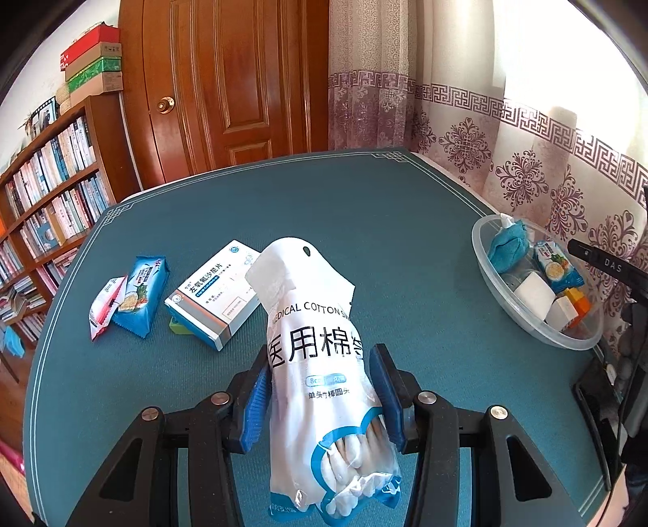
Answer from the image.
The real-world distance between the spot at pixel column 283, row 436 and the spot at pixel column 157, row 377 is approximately 16.8 cm.
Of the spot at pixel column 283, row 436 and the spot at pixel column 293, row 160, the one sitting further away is the spot at pixel column 293, row 160.
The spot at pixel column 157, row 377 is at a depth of 17.2 cm.
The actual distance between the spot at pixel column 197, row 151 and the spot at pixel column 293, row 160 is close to 60.5 cm.
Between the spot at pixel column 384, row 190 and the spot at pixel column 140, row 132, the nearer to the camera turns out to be the spot at pixel column 384, row 190.
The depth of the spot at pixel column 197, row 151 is 79.9 cm.
